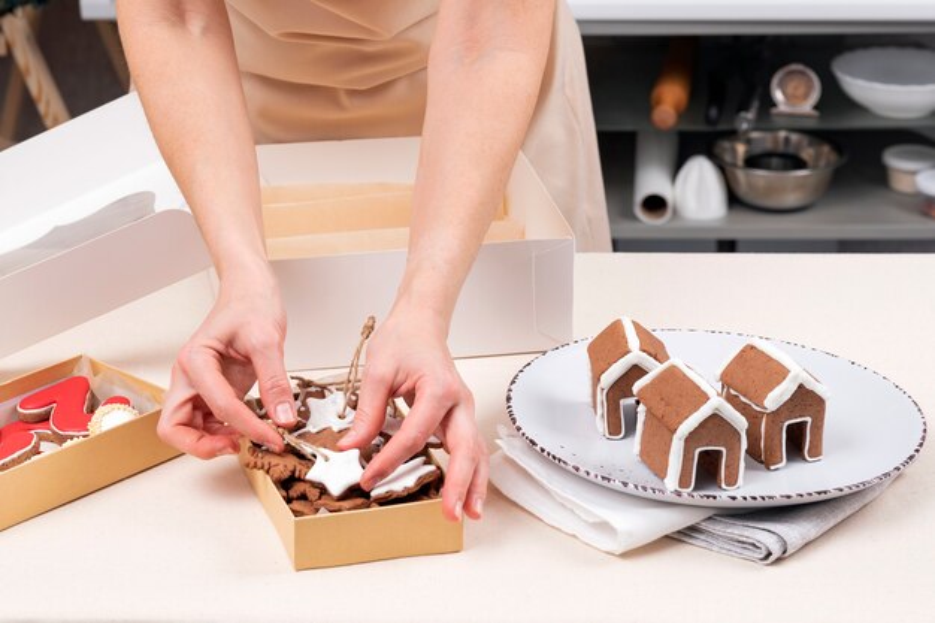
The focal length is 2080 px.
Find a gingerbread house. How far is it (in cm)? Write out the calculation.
Location: (687, 429)
Edges: (648, 374), (729, 489)
Size in the image = √((729 − 648)² + (489 − 374)²) = 141 px
True size ≈ 9.2 cm
Distance from the camera = focal length × true size / size in the image = 2080 × 9.2 / 141 = 135.7 cm
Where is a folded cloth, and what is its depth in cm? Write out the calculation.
Location: (651, 516)
Edges: (490, 480), (858, 510)
Size in the image = √((858 − 490)² + (510 − 480)²) = 369 px
True size ≈ 24.4 cm
Distance from the camera = focal length × true size / size in the image = 2080 × 24.4 / 369 = 137.5 cm
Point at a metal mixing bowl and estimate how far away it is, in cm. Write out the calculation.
Location: (786, 171)
Edges: (714, 159), (843, 163)
Size in the image = √((843 − 714)² + (163 − 159)²) = 129 px
True size ≈ 18.9 cm
Distance from the camera = focal length × true size / size in the image = 2080 × 18.9 / 129 = 304.7 cm
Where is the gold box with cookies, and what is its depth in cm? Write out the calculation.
Location: (336, 492)
Edges: (247, 401), (454, 552)
Size in the image = √((454 − 247)² + (552 − 401)²) = 256 px
True size ≈ 16.6 cm
Distance from the camera = focal length × true size / size in the image = 2080 × 16.6 / 256 = 134.9 cm
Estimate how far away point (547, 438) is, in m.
1.43
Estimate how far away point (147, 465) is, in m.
1.48
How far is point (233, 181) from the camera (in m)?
1.55
